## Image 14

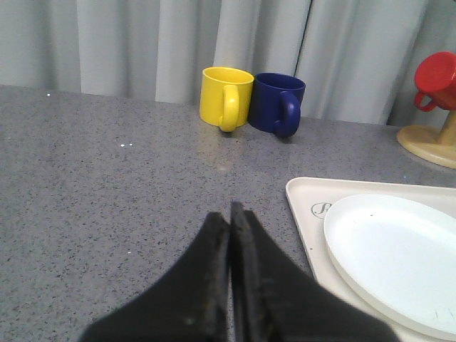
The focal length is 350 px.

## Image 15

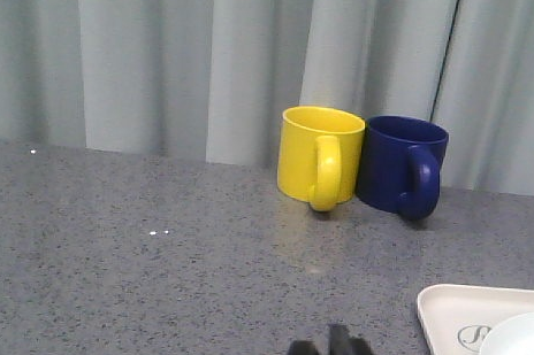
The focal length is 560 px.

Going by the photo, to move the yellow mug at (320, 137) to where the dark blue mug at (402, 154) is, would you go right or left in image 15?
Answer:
right
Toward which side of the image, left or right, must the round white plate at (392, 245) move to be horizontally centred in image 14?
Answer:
left
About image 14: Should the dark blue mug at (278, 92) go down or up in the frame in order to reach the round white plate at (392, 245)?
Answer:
down
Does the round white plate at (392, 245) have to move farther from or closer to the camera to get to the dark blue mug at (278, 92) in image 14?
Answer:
farther
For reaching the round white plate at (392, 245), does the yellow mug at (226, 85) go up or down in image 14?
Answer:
down
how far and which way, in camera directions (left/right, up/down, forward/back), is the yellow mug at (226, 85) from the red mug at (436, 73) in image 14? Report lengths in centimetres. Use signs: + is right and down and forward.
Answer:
-31.2, 1.1, 3.5
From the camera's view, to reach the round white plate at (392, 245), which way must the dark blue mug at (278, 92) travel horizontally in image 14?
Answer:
right
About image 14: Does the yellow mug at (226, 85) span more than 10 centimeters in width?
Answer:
Nope
